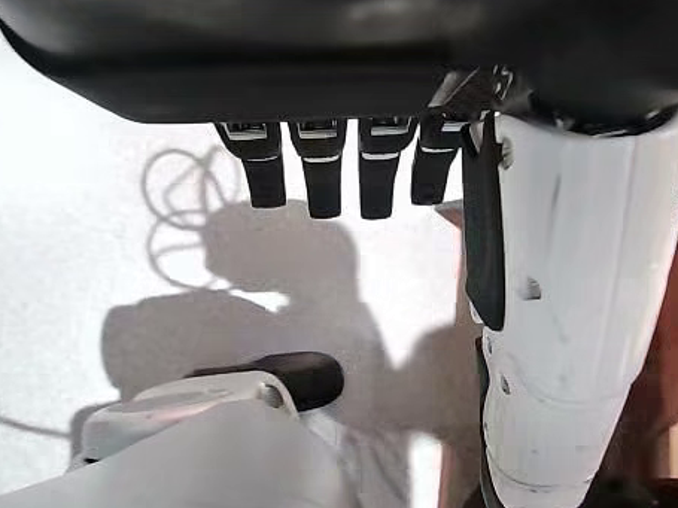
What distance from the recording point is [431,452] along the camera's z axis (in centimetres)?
57.7

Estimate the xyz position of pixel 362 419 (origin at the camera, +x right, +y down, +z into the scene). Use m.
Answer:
(0.029, 0.192, 0.561)

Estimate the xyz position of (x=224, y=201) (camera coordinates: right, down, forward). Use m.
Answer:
(-0.129, -0.059, 0.549)

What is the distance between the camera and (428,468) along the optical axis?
575 millimetres

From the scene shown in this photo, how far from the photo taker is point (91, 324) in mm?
519

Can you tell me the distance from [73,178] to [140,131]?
0.087 metres

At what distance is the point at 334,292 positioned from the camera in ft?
1.857

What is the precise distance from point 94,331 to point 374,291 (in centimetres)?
31.0

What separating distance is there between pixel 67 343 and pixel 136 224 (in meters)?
0.142

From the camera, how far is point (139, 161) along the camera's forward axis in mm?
541

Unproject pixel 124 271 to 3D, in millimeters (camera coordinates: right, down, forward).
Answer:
(-230, 19, 527)

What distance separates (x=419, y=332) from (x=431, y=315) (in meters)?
0.027

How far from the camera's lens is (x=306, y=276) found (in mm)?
560

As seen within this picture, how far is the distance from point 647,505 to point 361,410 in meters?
0.324

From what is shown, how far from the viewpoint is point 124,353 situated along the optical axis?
52.0 centimetres

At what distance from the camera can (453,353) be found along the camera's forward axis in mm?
595

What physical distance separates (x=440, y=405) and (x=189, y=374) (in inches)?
11.61

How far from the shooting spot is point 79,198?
53.0 cm
